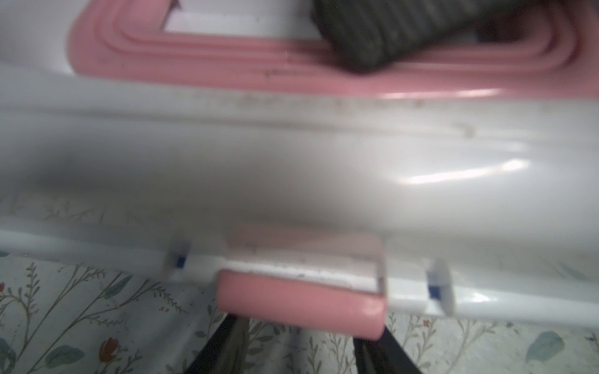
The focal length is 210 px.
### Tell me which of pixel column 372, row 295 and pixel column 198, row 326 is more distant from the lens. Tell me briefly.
Pixel column 198, row 326 is the farther one.

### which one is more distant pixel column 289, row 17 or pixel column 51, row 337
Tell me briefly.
Pixel column 51, row 337.

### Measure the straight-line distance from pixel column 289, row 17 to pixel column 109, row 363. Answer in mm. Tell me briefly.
Best guess: 191 mm.

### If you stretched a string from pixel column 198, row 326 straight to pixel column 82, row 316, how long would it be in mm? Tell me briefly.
Around 77 mm.

